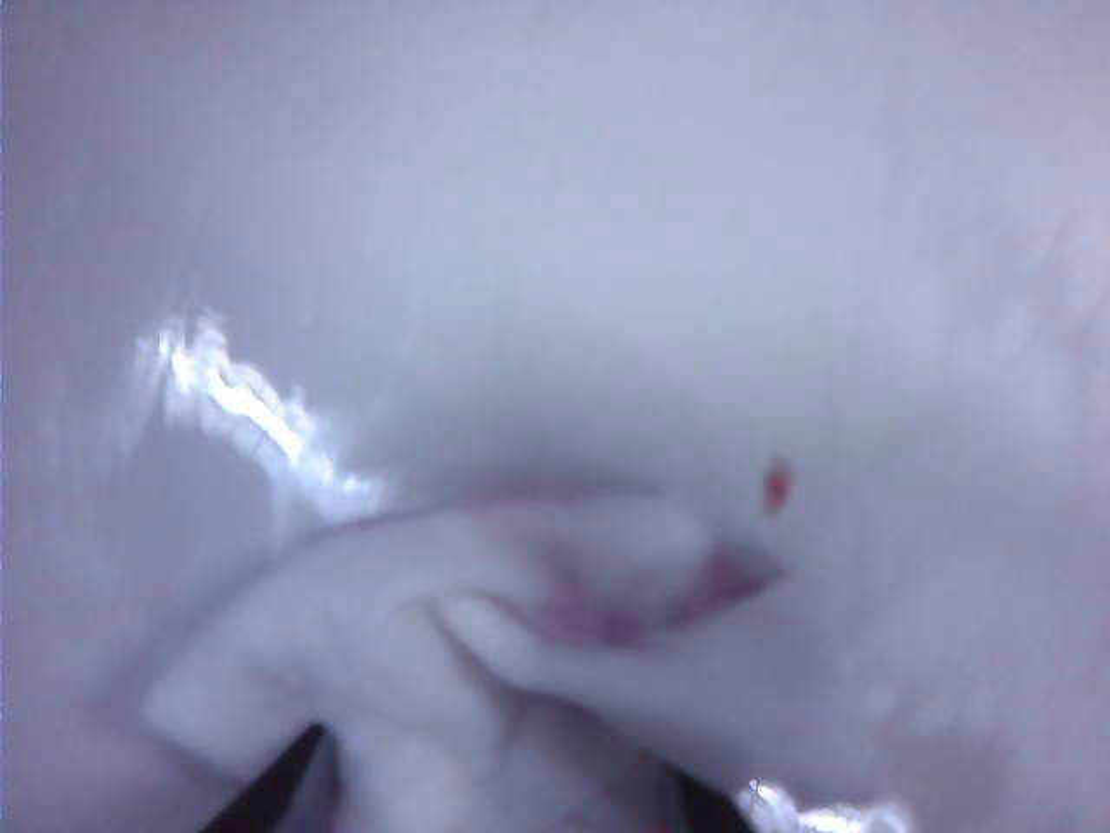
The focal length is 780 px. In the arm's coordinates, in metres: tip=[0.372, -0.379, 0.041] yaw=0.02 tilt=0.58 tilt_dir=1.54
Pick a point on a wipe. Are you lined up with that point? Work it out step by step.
Wipe: pixel (522, 642)
Going straight down, the gripper lands at: (492, 734)
Gap right in the picture ≈ 0.003 m
Gap up in the picture ≈ 0.011 m
Picture right, in the arm's axes = (cos(yaw), sin(yaw)) = (cos(0.02), sin(0.02)) = (1.000, 0.020)
Picture up, in the arm's axes = (-sin(yaw), cos(yaw)) = (-0.020, 1.000)
Move = gap right × picture right + gap up × picture up = 0.003 × (1.000, 0.020) + 0.011 × (-0.020, 1.000) = (0.003, 0.011) m
New position = tip + move = (0.372, -0.379) + (0.003, 0.011) = (0.375, -0.368) m
Length of the move = √(0.003² + 0.011²) = 0.011 m
Lined up (within 0.02 m)? 0.011 < 0.02, so yes
